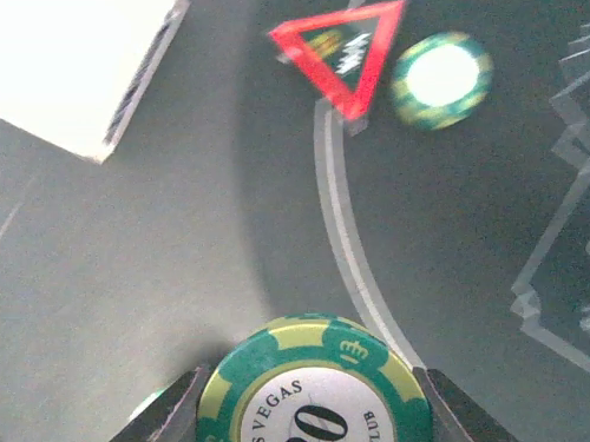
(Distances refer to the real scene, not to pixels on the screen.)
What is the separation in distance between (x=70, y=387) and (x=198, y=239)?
0.325ft

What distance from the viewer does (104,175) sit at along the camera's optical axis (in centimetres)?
23.8

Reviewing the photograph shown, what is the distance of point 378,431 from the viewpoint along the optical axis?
79 millimetres

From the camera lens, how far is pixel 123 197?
23.7 cm

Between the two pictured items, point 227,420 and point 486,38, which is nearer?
point 227,420

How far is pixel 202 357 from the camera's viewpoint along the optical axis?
0.228 meters

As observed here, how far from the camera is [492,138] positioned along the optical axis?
0.229 meters

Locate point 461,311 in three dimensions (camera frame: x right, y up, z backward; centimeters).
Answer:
(8.2, -4.4, -22.3)

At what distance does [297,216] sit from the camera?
0.757 ft

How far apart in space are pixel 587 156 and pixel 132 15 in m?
0.233

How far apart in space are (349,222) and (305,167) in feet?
0.115

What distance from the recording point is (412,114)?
0.228 meters

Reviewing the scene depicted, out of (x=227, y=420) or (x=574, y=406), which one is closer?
(x=227, y=420)

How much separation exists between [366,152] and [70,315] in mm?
171

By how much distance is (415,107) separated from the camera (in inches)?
8.77

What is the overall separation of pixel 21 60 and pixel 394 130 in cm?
17.6

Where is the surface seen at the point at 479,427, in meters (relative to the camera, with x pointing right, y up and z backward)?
(0.026, -0.029, -0.064)

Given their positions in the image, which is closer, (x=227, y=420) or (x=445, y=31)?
(x=227, y=420)

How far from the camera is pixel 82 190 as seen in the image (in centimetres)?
23.8

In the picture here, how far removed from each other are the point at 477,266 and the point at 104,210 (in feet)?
0.621

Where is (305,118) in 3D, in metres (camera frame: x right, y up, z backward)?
(0.005, 0.052, -0.235)
